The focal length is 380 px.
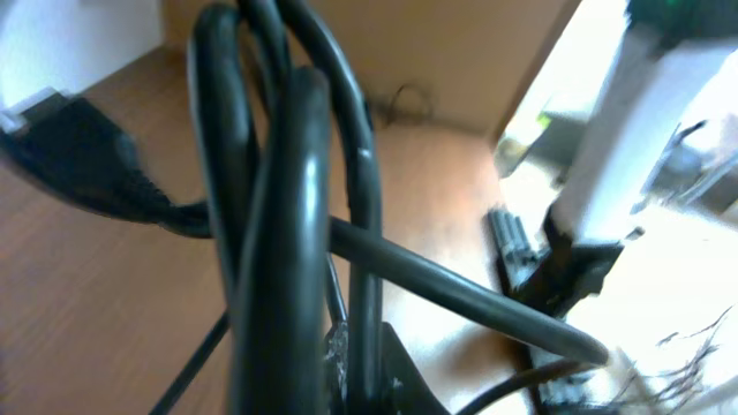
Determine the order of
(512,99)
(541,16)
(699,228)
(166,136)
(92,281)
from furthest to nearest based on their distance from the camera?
(699,228) > (512,99) > (541,16) > (166,136) > (92,281)

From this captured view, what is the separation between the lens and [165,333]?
1.239 ft

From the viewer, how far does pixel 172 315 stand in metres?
0.39

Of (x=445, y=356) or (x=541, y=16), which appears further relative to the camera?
(x=541, y=16)

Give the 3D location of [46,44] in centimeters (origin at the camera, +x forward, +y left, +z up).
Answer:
(56.4, 49.1, 24.9)

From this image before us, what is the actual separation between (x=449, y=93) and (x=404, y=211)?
1.339 feet

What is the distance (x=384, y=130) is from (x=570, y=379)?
572 mm

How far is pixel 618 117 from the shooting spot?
1.040ft

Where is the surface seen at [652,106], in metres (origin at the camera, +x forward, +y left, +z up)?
(0.298, -0.227, 0.082)

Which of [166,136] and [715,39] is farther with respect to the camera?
[166,136]

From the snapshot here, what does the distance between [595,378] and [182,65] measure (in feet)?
3.08

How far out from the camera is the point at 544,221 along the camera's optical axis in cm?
43.8

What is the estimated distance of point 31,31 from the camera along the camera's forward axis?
1.762 feet

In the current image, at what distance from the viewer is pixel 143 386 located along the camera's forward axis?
33.7cm

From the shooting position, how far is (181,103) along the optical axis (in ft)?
2.33

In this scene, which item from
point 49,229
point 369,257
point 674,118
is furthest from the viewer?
point 49,229

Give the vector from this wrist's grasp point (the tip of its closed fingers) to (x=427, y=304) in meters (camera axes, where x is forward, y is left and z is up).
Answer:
(0.391, -0.075, -0.092)

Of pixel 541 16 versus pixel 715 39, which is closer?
pixel 715 39

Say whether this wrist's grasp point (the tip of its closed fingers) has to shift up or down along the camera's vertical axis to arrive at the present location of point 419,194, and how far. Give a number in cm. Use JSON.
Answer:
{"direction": "up", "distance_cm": 5.9}

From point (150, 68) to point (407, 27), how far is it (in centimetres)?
55.3

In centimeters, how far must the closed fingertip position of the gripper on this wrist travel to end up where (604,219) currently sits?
36.8

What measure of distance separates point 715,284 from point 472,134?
6.191ft

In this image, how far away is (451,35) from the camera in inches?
31.83

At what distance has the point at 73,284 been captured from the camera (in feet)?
1.29

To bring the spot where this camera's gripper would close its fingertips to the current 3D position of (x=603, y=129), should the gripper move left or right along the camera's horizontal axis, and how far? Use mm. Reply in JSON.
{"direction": "right", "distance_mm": 210}

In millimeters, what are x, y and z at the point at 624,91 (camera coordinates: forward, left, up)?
(304, -209, 96)

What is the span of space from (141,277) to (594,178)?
1.598 ft
